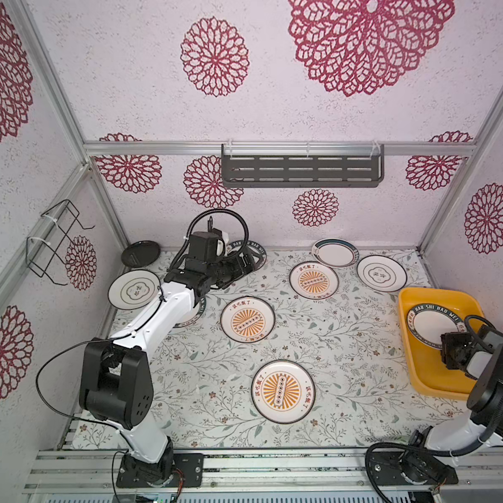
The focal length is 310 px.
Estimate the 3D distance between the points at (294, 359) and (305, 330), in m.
0.112
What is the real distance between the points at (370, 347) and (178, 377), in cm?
59.1
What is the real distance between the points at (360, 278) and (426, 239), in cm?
34.9
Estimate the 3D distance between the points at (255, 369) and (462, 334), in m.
0.583
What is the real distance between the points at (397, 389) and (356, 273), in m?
0.428
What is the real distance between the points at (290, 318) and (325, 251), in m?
0.350
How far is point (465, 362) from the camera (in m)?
0.708
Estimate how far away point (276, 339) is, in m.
0.999
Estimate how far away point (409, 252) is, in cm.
124.2
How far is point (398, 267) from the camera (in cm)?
117.8
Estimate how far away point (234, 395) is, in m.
0.877
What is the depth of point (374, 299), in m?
1.094
